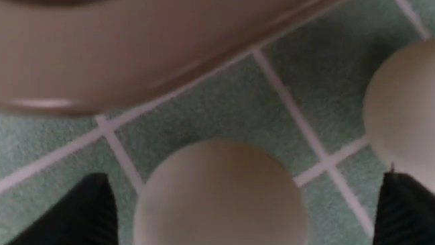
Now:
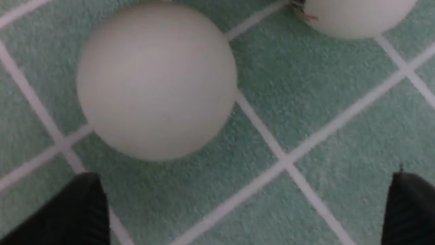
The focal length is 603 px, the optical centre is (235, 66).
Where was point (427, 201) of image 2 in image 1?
on the gripper
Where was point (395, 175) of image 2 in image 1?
on the gripper
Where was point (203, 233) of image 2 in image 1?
out of view
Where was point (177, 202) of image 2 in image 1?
out of view
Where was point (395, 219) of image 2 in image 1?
on the gripper
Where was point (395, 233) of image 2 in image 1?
on the gripper
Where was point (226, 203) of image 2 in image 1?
out of view
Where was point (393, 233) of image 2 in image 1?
on the gripper
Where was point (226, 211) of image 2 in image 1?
out of view
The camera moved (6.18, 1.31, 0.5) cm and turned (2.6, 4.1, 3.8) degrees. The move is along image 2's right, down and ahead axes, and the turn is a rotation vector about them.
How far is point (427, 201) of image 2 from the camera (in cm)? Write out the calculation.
In image 1: it moves with the camera, so can't triangulate
Estimated depth ≈ 10.1 cm
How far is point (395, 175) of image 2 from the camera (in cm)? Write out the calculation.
In image 1: it moves with the camera, so can't triangulate
Estimated depth ≈ 11.6 cm
